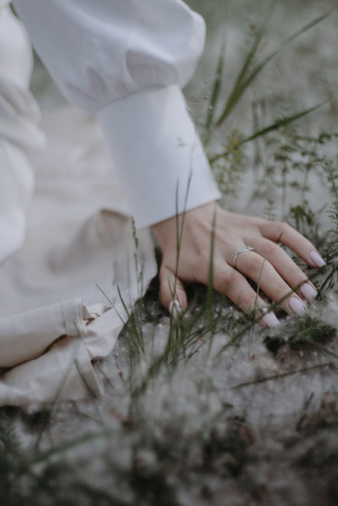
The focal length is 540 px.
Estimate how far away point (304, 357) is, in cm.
44.1
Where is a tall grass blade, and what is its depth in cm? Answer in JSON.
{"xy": [261, 65], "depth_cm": 57.6}
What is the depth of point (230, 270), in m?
0.485
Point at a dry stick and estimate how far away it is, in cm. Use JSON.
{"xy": [282, 375], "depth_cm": 41.0}
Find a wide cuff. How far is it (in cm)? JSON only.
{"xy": [158, 153], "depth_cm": 51.8}
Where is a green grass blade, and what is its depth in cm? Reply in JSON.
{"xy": [244, 70], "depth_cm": 59.3}
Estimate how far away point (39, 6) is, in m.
0.488
